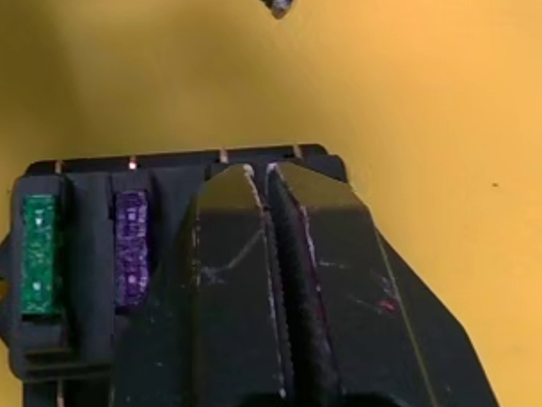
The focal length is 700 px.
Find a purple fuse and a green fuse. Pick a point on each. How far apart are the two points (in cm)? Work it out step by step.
Purple fuse: at (132, 205), depth ≈ 12.7 cm
Green fuse: at (41, 207), depth ≈ 12.5 cm
Offset across the image ≈ 1.6 cm
Depth offset = 12.7 − 12.5 = 0.2 cm
Straight-line distance = √(offset across the image² + depth offset²) = √(1.6² + 0.2²) = 1.6 cm
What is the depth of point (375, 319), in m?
0.065
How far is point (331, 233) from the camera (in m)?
0.074
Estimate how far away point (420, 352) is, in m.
0.063
